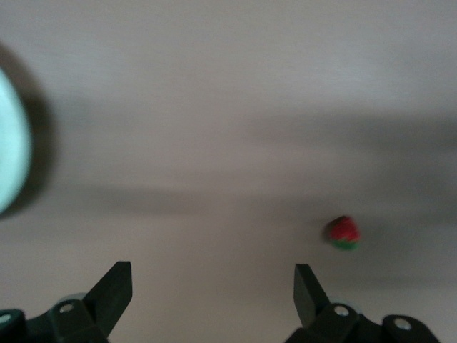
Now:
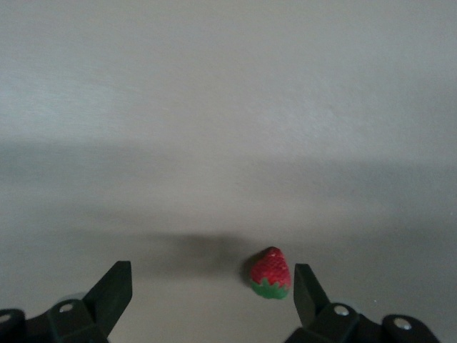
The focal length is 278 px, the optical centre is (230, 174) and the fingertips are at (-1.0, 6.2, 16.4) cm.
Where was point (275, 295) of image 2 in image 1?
[351, 247]
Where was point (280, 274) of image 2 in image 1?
[355, 234]
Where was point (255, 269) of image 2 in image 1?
[335, 231]
